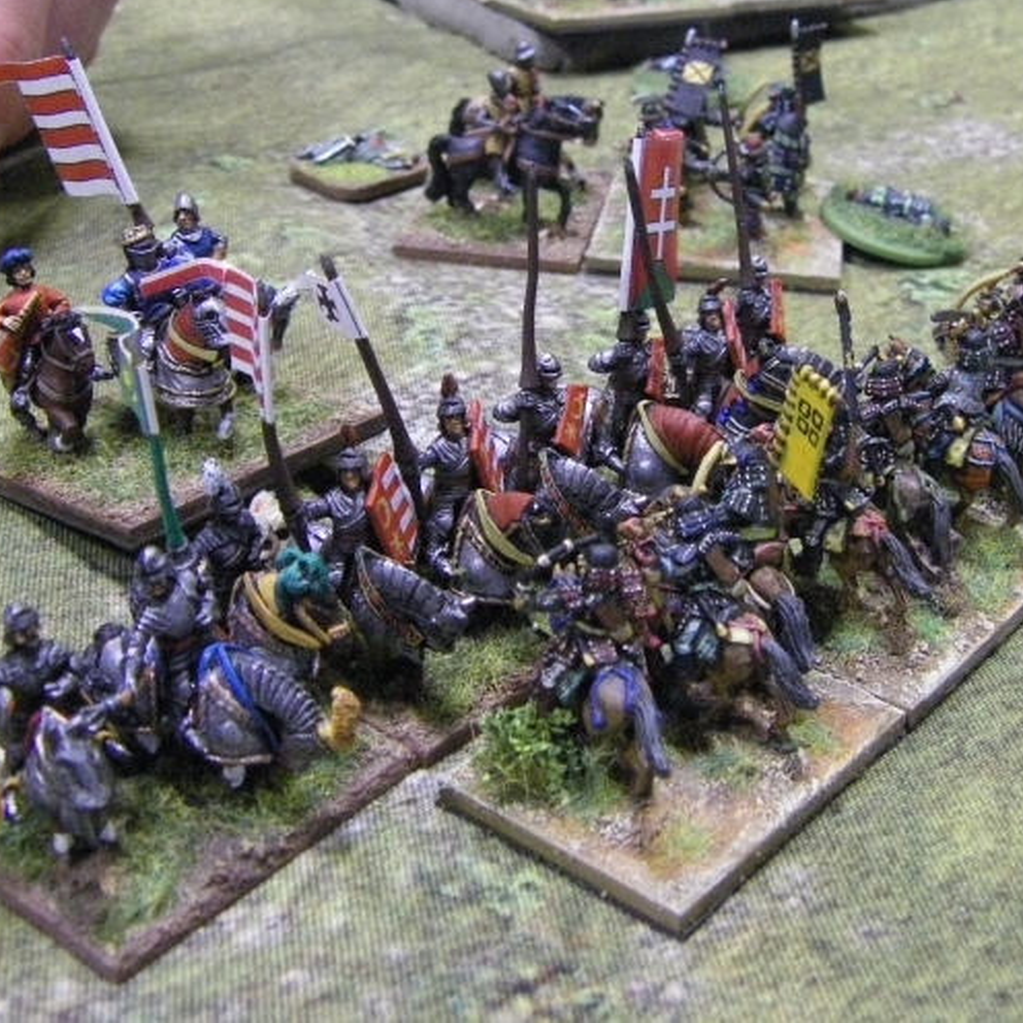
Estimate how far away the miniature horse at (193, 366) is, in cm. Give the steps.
Edges: (198, 291), (219, 440)
Actual size ≈ 2.2 cm
Apparent size = √((219 − 198)² + (440 − 291)²) = 150 px
Focal length ≈ 1750 px
Depth = focal length × actual size / apparent size = 1750 × 2.2 / 150 = 25.7 cm
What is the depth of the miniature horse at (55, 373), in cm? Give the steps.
Edges: (78, 312), (35, 433)
Actual size ≈ 1.9 cm
Apparent size = √((78 − 35)² + (433 − 312)²) = 128 px
Depth = focal length × actual size / apparent size = 1750 × 1.9 / 128 = 26.0 cm
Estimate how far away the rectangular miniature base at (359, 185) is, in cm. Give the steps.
Edges: (289, 178), (425, 179)
Actual size ≈ 2.8 cm
Apparent size = √((425 − 289)² + (179 − 178)²) = 136 px
Depth = focal length × actual size / apparent size = 1750 × 2.8 / 136 = 36.0 cm
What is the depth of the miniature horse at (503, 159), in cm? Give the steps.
Edges: (428, 141), (596, 141)
Actual size ≈ 3.1 cm
Apparent size = 596 − 428 = 168 px
Depth = focal length × actual size / apparent size = 1750 × 3.1 / 168 = 32.3 cm
